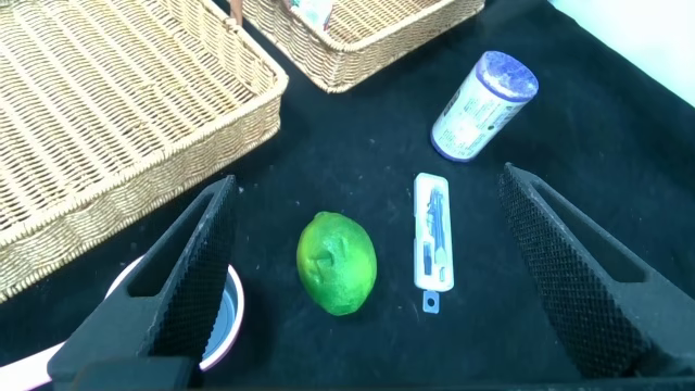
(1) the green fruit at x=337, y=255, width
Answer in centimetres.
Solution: 6.9
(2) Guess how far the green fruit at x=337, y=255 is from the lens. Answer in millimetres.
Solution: 268
